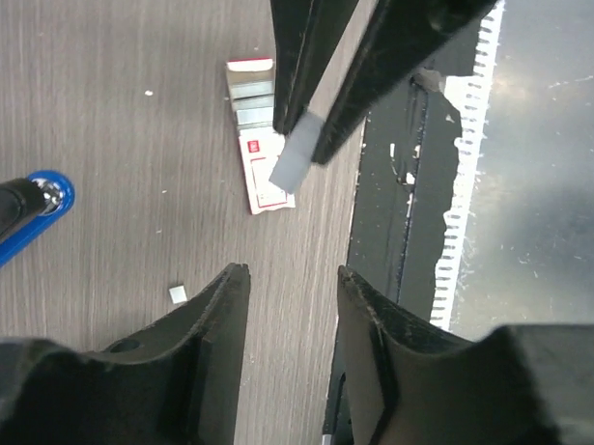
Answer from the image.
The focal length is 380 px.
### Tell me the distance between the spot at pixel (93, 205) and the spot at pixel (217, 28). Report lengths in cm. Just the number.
17.8

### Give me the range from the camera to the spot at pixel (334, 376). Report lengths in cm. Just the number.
38.5

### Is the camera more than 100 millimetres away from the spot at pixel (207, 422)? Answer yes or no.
no

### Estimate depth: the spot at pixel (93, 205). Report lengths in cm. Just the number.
31.0

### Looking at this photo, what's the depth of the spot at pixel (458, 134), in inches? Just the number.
14.8

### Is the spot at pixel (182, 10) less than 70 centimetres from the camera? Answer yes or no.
yes

